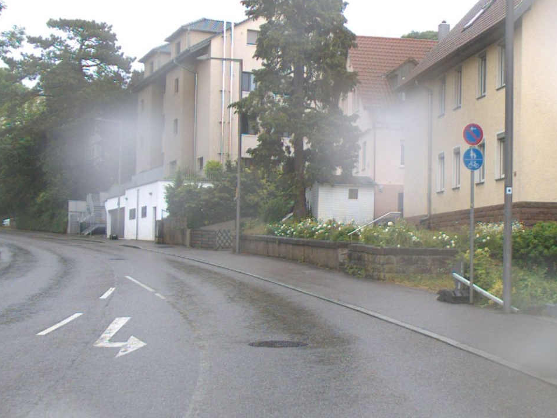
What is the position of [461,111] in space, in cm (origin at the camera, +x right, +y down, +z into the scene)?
(682, -348, 3503)

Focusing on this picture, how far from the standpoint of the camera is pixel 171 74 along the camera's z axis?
7055 centimetres

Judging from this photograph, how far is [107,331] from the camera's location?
1428cm

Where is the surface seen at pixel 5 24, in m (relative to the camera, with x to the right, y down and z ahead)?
(-9.41, -6.09, 33.57)

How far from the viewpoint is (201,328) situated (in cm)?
1473

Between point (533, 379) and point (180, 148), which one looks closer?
point (533, 379)

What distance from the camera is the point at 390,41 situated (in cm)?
5335

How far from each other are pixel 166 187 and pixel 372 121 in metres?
17.6

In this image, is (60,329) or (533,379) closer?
(533,379)

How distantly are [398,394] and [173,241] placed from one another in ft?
154

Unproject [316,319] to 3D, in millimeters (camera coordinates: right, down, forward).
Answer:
(647, 1798, 16114)

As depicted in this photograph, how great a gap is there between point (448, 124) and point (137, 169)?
153 ft

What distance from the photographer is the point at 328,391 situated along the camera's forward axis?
348 inches

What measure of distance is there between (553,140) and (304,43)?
1338 centimetres

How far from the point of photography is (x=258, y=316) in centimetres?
1621

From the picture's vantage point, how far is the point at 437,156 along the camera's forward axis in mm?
37775

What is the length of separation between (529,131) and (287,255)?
10.2m

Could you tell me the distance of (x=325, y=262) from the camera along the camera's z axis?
1182 inches

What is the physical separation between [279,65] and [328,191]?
5.46 m

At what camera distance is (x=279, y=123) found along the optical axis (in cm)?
3939

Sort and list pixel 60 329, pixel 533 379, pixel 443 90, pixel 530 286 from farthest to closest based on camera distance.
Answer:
pixel 443 90, pixel 530 286, pixel 60 329, pixel 533 379

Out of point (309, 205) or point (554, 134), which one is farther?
point (309, 205)

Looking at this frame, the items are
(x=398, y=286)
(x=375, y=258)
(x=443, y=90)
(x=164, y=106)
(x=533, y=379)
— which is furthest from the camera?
(x=164, y=106)
